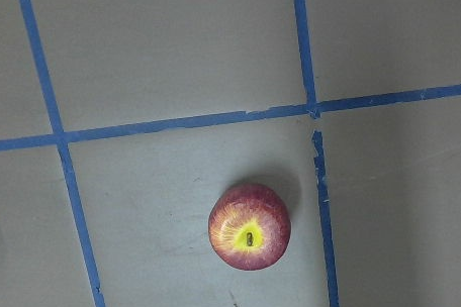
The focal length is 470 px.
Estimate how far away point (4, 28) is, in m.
0.415
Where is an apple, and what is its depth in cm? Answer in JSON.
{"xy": [250, 225], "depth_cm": 40.3}
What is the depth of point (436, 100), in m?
0.443
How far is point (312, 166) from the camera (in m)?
0.457
